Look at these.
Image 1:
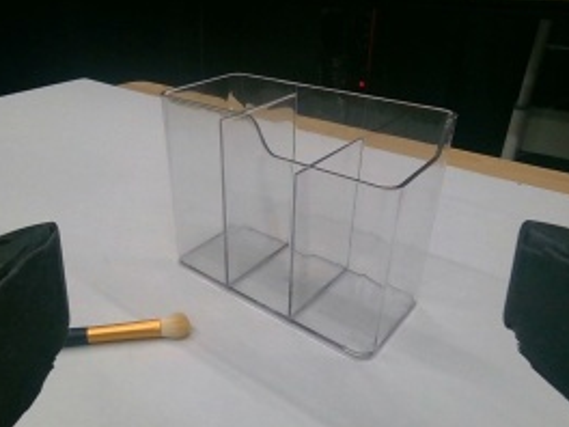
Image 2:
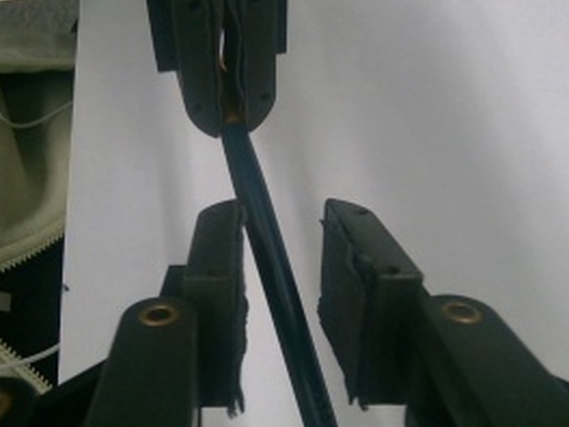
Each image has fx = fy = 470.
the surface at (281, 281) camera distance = 9.3 centimeters.
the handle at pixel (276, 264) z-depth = 9.3 centimeters.
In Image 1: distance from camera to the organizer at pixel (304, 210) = 19.9 centimeters.
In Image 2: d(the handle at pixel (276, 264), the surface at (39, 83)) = 25.1 centimeters.
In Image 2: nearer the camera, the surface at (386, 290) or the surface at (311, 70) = The surface at (386, 290).
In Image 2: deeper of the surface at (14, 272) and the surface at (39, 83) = The surface at (39, 83).
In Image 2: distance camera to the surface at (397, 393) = 7.9 centimeters.
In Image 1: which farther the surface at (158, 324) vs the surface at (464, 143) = The surface at (464, 143).
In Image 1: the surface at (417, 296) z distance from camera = 24.7 centimeters.
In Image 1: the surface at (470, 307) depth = 25.3 centimeters.
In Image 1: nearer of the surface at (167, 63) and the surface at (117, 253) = The surface at (117, 253).
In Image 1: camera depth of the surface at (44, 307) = 7.6 centimeters.
